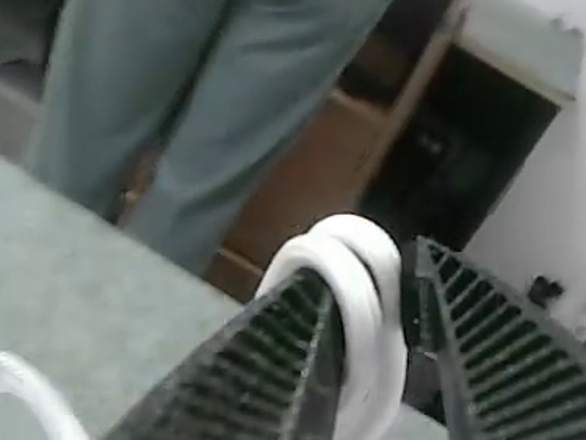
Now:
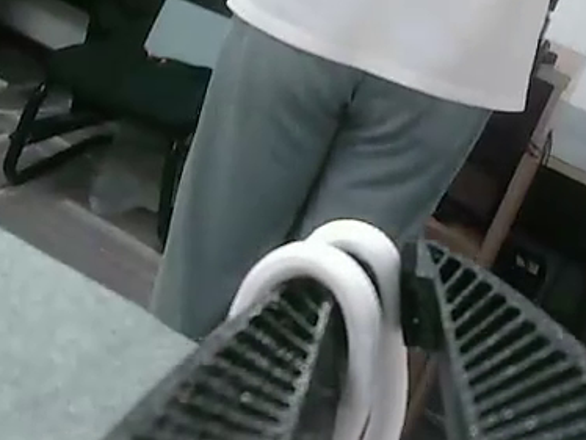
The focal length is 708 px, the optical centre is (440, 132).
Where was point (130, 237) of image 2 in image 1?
[7, 88]
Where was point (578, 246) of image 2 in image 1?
[482, 127]
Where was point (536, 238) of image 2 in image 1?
[442, 118]
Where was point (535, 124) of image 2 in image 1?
[449, 0]
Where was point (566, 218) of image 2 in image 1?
[472, 99]
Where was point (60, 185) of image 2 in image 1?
out of view
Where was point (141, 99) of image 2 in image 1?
out of view
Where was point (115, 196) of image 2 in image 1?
out of view
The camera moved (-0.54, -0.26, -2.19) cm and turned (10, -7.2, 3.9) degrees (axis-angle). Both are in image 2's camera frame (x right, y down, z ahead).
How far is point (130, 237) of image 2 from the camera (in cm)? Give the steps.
Same point in image 1: (7, 88)
Lens distortion: small
Corrected for the turn = (7, 88) rotated by (-10, 7.2, -3.9) degrees = (121, 236)
Parallax in x = 121 − 130 = -9 px, too small to triangulate
Estimated depth ≈ 163.5 cm
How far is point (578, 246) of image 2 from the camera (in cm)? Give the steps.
Same point in image 1: (482, 127)
Lens distortion: small
Corrected for the turn = (482, 127) rotated by (-10, 7.2, -3.9) degrees = (578, 247)
Parallax in y = 247 − 246 = 1 px, too small to triangulate
Estimated depth ≈ 139.0 cm
